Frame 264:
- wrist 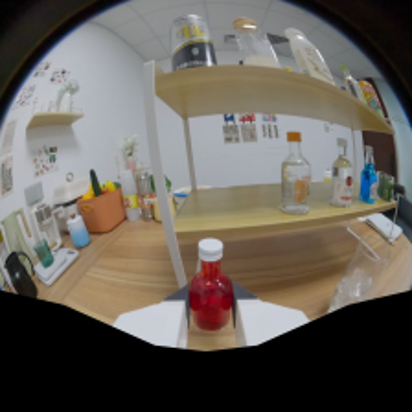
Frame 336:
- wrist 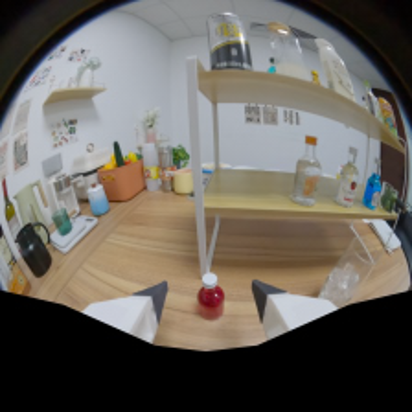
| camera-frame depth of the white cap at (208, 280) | 174 mm. |
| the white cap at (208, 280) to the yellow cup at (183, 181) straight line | 492 mm. |
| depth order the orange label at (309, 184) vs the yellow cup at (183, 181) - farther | The yellow cup. |
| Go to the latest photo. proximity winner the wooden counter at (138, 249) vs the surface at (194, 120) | The surface at (194, 120). |
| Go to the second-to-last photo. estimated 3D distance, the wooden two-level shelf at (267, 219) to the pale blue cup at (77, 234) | 577 mm. |
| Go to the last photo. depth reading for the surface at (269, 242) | 371 mm. |
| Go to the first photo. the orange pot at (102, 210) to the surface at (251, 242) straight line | 526 mm. |
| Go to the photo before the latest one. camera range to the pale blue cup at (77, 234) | 419 mm. |
